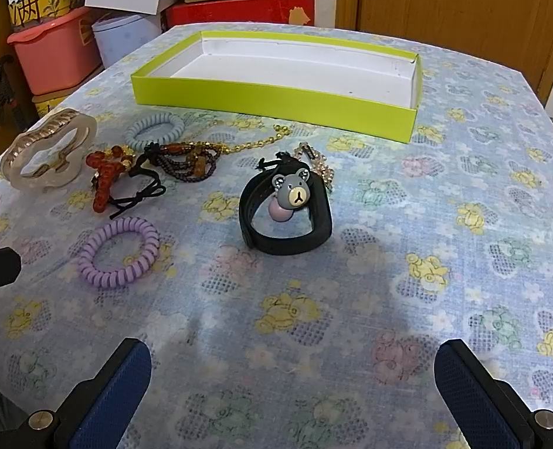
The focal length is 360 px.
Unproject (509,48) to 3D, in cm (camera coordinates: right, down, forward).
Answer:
(83.4, -65.6, 99.5)

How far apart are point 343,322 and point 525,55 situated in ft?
4.593

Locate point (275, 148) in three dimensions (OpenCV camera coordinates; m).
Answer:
(-0.001, -0.060, 0.282)

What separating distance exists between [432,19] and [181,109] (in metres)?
1.021

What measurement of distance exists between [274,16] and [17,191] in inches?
32.69

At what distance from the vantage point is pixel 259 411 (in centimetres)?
14.7

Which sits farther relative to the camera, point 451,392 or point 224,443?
point 224,443

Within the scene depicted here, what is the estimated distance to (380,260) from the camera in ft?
0.669

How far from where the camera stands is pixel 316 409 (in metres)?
0.146

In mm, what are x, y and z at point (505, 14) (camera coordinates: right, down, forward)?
(776, -742, 902)

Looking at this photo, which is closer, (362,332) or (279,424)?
(279,424)

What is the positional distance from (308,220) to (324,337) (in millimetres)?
81

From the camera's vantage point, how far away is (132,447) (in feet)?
0.430

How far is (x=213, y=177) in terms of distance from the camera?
25.9 cm

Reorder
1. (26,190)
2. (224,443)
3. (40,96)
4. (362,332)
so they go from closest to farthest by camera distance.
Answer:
(224,443), (362,332), (26,190), (40,96)

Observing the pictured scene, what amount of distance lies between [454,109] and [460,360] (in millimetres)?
326

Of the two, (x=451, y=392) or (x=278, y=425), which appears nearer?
(x=451, y=392)

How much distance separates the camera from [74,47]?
0.779 meters

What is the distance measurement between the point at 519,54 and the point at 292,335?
1.401 m

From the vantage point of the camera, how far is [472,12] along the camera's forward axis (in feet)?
3.013

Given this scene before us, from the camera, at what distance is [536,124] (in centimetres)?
32.7

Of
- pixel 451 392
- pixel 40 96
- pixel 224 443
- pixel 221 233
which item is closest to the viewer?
pixel 451 392

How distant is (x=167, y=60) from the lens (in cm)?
38.1
